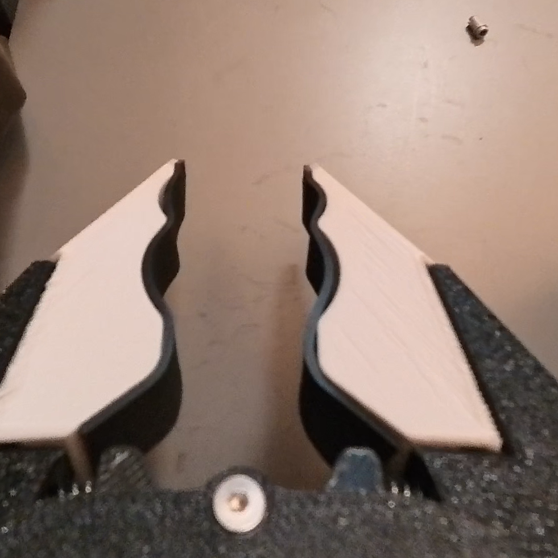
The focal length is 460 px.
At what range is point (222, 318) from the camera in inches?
6.73

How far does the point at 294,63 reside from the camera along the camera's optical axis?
20.1cm

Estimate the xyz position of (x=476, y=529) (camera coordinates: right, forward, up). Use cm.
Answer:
(2.1, 5.6, -2.6)

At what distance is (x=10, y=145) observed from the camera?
19.8 cm

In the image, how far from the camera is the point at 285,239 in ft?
0.58

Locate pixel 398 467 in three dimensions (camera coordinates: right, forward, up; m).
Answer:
(0.016, 0.071, -0.025)

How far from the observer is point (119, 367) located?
73mm

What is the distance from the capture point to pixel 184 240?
18.0 centimetres

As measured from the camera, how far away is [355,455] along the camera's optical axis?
0.214ft

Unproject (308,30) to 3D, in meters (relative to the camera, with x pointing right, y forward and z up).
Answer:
(0.013, 0.206, 0.121)

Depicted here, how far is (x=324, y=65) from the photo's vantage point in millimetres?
200

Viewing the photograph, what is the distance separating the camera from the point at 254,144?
7.51 inches

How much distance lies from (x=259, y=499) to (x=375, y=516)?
0.51 inches
